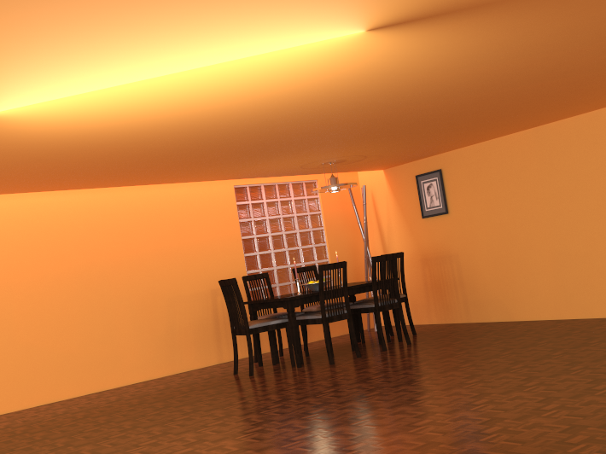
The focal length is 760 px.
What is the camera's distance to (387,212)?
8.31 m

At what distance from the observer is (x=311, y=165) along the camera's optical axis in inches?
274

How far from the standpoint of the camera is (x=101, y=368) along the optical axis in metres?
6.60

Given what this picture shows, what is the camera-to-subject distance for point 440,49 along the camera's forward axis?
3517 mm

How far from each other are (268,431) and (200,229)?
12.1 ft

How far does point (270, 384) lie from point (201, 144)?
5.91 ft

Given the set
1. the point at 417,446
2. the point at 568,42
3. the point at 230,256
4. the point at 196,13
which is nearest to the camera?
the point at 196,13

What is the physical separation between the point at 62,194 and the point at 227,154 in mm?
1851

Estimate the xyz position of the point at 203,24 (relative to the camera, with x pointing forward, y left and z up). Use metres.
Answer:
(2.67, 0.35, 0.71)

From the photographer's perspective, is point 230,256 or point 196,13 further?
point 230,256

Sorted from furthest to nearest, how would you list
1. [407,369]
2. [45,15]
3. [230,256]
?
1. [230,256]
2. [407,369]
3. [45,15]

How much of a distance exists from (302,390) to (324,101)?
194 centimetres

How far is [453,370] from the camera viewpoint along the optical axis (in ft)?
16.0

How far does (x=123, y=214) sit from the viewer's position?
6.90 metres

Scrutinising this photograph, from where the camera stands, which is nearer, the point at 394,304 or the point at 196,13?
the point at 196,13

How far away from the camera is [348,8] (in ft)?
8.99

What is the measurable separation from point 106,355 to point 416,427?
12.7 ft

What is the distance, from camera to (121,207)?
22.6 feet

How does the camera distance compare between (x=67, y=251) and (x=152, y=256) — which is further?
(x=152, y=256)

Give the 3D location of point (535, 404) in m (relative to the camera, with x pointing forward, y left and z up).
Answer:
(3.60, -1.11, -0.85)

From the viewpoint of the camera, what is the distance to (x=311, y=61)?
3369 millimetres

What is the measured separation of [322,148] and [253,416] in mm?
2405

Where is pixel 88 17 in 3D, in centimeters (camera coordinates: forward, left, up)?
(244, 69, 67)
